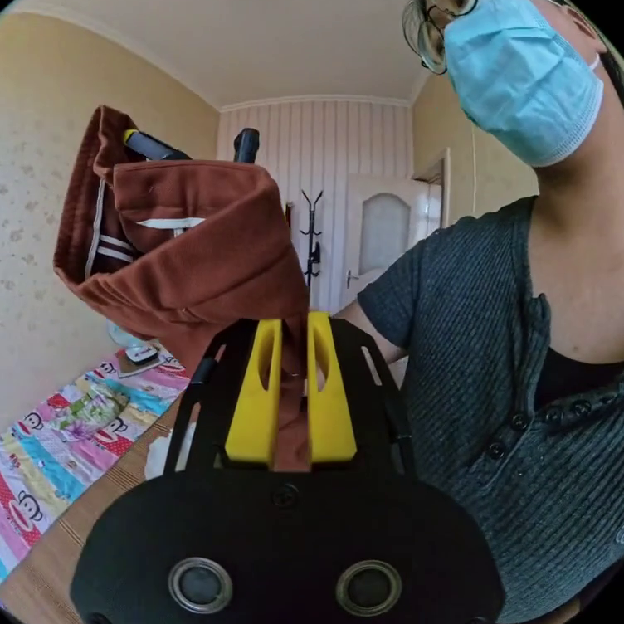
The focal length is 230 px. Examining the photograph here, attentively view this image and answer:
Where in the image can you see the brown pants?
(202, 257)

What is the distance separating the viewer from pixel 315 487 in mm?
48

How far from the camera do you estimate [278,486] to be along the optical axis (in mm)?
47

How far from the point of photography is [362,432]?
0.225ft

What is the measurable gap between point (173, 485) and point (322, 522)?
0.04m

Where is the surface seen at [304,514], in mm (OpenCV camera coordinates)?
(-1, 47, 42)

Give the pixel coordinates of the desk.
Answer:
[73, 538]

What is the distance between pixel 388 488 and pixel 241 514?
3.7cm

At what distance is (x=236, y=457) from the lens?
0.06 meters

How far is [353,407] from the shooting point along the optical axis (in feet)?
0.25

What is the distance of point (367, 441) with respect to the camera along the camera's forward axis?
0.215ft

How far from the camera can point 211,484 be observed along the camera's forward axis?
4.5 centimetres

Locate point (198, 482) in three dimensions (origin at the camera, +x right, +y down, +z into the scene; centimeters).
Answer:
(-2.8, 4.3, 4.5)

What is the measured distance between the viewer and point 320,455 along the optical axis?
6.2 centimetres
